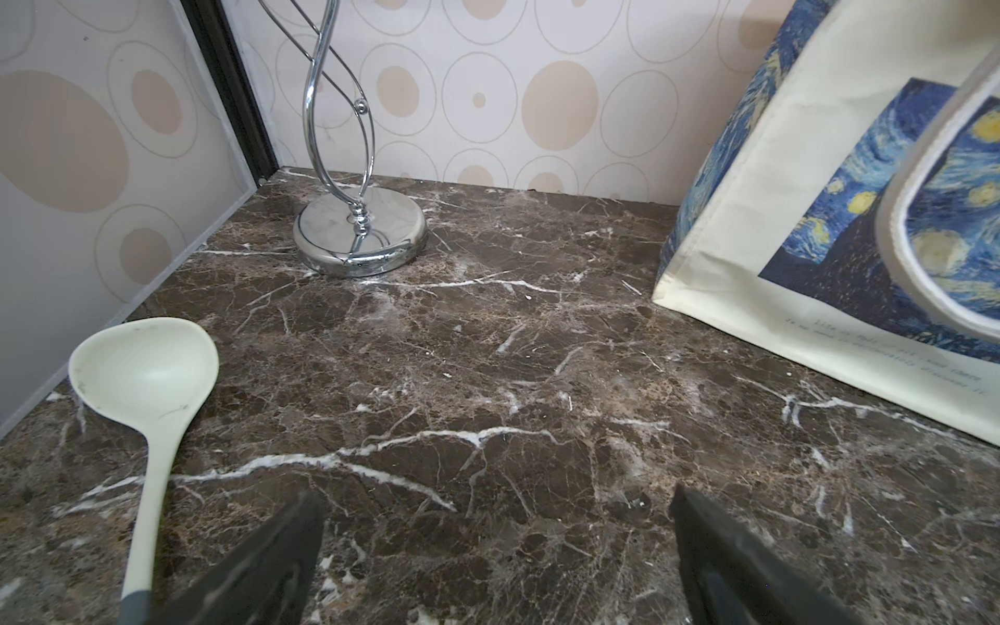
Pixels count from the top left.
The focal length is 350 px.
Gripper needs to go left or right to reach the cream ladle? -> left
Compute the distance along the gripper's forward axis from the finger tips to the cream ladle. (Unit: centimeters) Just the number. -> 13.3
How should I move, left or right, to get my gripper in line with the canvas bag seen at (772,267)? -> right
